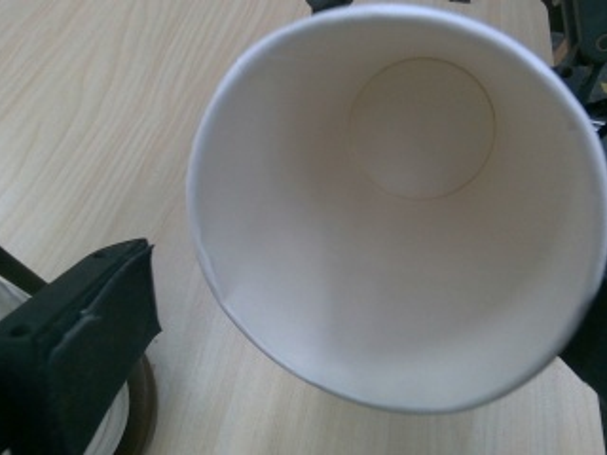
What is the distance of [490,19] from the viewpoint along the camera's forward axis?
37.6 cm

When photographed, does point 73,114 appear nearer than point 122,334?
No

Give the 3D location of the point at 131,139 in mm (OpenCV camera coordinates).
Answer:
(-122, -63, 292)

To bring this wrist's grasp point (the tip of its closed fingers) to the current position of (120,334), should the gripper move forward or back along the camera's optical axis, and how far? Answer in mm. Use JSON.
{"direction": "back", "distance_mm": 37}

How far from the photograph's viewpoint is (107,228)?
0.255 metres

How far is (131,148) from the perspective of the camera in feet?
0.944

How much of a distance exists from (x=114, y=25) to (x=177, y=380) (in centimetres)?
30.6

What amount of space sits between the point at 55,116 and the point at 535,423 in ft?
1.188

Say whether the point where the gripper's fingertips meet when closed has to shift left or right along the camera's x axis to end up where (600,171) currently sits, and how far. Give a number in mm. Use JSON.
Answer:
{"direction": "right", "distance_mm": 33}

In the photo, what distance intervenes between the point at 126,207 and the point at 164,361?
0.103 m

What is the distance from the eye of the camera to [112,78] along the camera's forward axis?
32.1cm

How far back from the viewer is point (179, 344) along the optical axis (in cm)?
22.3

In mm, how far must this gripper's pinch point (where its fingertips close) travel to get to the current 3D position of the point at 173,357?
145

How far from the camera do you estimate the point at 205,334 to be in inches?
8.89

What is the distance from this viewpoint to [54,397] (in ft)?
0.198

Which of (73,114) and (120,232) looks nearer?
(120,232)

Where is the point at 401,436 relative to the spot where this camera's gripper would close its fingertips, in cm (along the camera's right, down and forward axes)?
(3.9, 9.8, 9.3)

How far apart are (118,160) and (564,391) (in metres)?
0.306

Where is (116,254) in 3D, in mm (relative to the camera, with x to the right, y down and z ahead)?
(-37, 5, 80)

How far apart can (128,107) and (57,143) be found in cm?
5.5

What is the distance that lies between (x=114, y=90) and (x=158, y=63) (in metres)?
0.043

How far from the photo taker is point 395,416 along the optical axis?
0.691 feet

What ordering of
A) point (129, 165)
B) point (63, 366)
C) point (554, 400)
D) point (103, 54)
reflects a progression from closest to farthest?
1. point (63, 366)
2. point (554, 400)
3. point (129, 165)
4. point (103, 54)

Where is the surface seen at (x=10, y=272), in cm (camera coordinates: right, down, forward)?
(-9.0, 1.4, 12.6)

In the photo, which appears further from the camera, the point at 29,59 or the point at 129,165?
the point at 29,59

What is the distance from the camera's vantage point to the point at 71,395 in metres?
0.064

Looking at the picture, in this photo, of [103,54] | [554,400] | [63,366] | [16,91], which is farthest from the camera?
[103,54]
